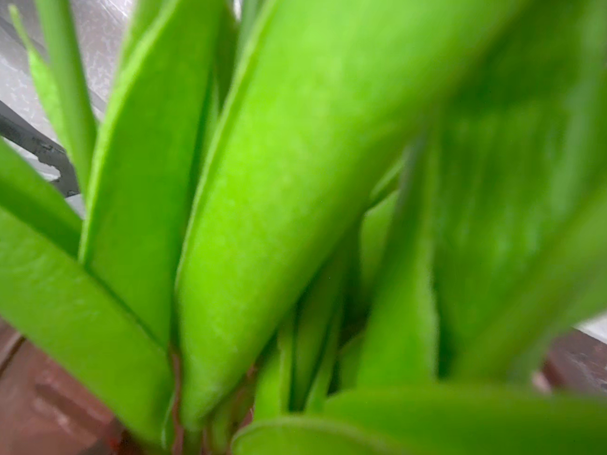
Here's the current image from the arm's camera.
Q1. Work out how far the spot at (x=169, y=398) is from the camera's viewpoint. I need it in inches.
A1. 2.8

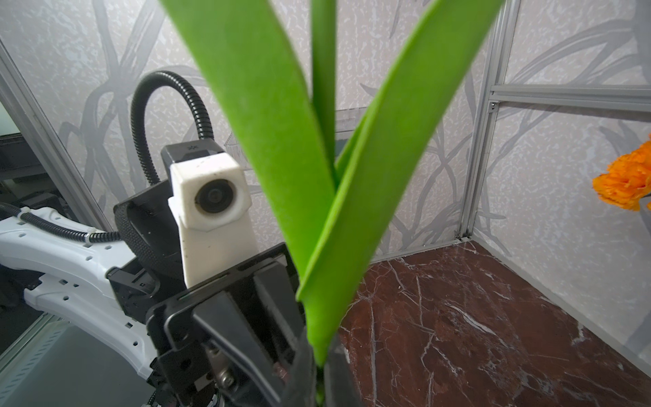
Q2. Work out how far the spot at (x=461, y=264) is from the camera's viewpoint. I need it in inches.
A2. 24.6

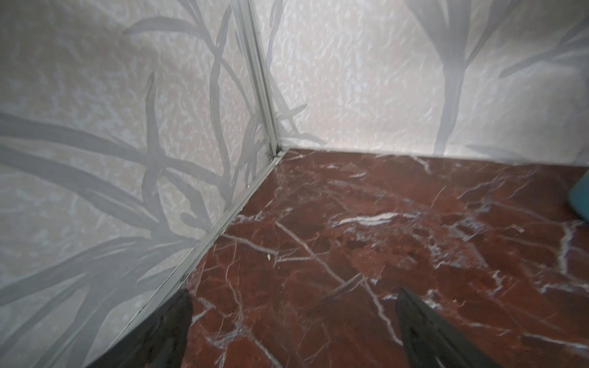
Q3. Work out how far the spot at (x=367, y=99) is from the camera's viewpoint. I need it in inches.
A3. 17.3

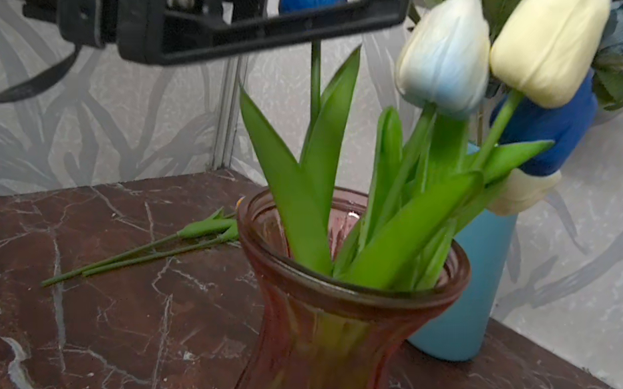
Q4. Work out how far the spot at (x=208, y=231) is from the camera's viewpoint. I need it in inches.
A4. 24.9

